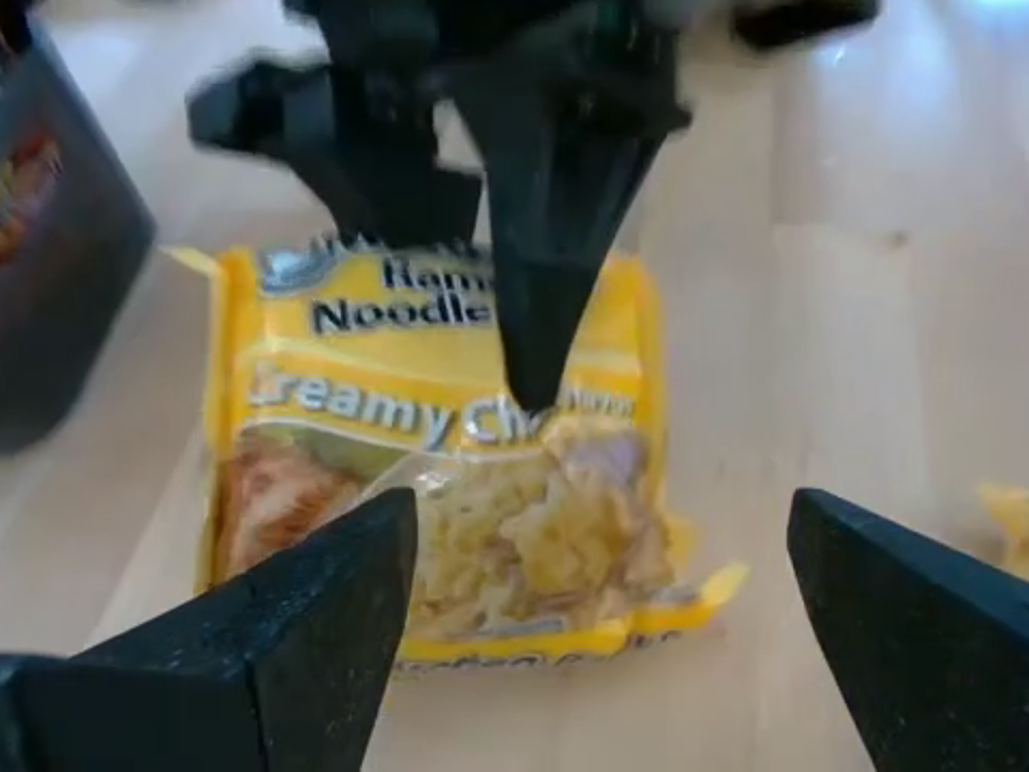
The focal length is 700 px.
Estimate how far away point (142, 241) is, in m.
0.285
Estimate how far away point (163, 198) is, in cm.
30.8
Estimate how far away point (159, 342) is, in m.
0.262
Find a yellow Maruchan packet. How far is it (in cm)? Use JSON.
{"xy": [361, 406], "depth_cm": 14.1}
